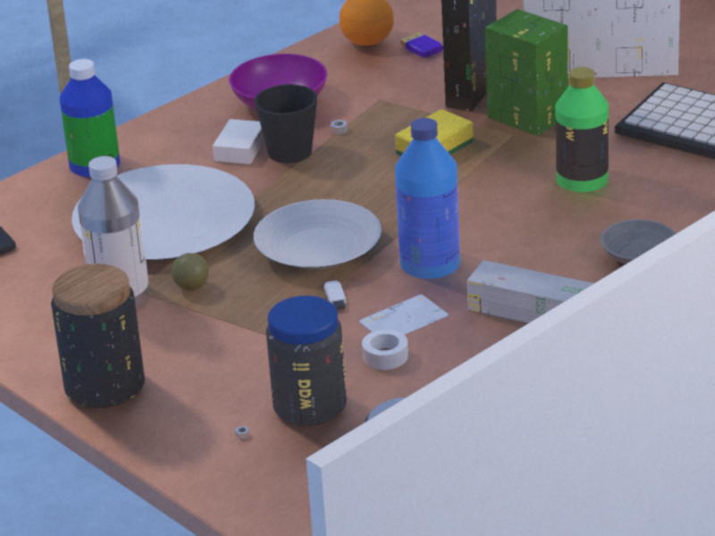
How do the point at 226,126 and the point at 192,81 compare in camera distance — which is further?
the point at 192,81

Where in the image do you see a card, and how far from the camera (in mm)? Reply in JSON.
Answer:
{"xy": [405, 316], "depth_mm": 2527}

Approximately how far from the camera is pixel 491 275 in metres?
2.515

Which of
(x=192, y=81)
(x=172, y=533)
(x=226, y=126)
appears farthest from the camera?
(x=192, y=81)

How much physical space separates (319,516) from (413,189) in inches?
22.82

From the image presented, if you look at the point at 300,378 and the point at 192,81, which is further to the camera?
the point at 192,81

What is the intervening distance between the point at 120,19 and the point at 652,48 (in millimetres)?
1957

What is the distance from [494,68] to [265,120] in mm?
298

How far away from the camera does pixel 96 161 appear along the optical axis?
2506 mm

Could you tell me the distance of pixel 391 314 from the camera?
2.531m

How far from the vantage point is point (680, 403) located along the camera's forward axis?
239.8 cm

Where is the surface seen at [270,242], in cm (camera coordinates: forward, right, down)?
(265.1, -10.2, -3.0)

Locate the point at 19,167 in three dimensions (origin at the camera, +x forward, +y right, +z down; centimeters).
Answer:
(418.6, -62.3, -18.5)

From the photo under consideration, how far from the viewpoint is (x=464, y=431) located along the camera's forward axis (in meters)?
2.146

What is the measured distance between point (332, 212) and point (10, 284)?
388 mm

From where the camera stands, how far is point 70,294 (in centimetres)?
235.8

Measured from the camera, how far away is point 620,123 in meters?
2.841

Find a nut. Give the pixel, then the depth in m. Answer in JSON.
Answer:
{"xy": [339, 127], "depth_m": 2.879}

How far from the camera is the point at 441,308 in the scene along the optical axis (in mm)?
2538
